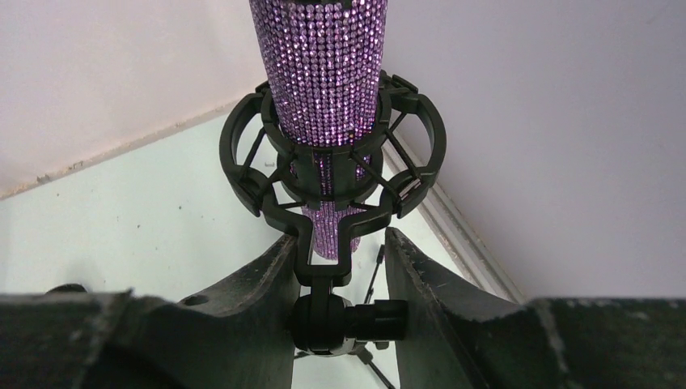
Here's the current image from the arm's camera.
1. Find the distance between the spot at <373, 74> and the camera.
The depth is 114 millimeters.
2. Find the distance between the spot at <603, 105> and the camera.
The depth is 244 millimeters.
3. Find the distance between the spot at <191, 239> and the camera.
The depth is 457 millimeters.
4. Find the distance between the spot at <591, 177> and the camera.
The depth is 276 millimeters.
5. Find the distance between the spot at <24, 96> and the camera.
The depth is 442 millimeters.
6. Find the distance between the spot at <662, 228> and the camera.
The depth is 242 millimeters.
